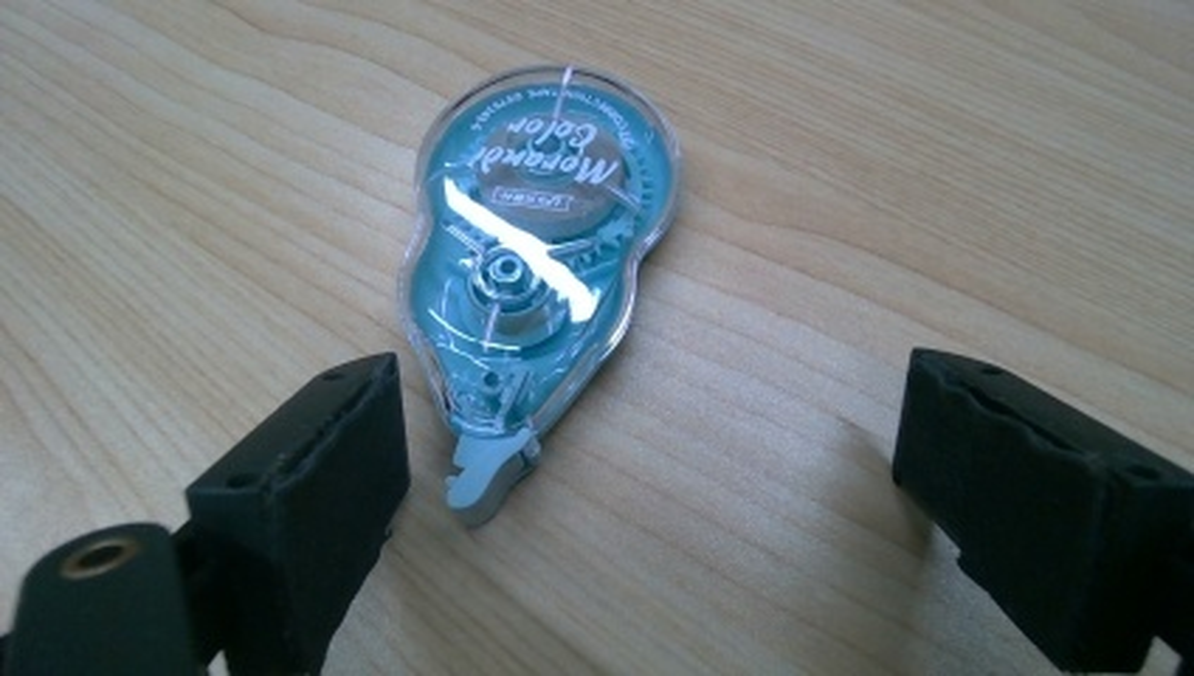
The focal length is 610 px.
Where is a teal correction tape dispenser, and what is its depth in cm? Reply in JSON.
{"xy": [550, 153], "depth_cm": 11.6}
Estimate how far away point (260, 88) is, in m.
0.149
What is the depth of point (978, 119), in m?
0.143
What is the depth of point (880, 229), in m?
0.127
